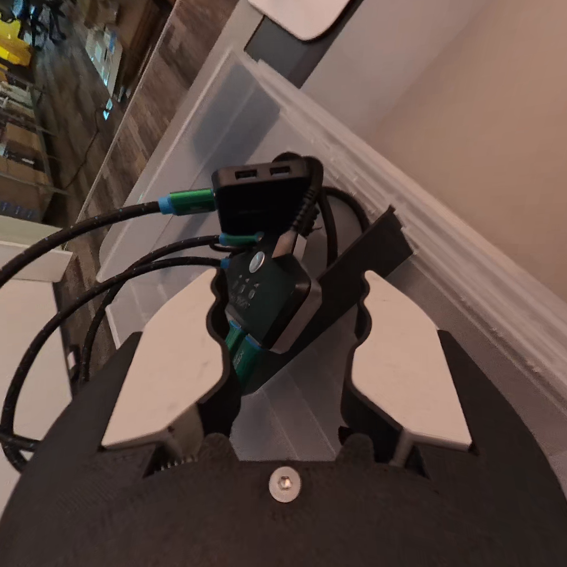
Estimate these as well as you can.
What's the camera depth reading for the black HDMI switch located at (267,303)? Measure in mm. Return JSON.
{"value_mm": 145}
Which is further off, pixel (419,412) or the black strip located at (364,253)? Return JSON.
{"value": "black strip located at (364,253)"}
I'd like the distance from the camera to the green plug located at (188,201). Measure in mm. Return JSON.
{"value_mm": 165}
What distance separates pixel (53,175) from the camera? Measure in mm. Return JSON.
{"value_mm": 3306}
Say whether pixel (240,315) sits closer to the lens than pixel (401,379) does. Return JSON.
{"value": false}
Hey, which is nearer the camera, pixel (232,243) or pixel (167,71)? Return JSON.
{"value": "pixel (232,243)"}
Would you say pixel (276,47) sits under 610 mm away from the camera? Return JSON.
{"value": true}
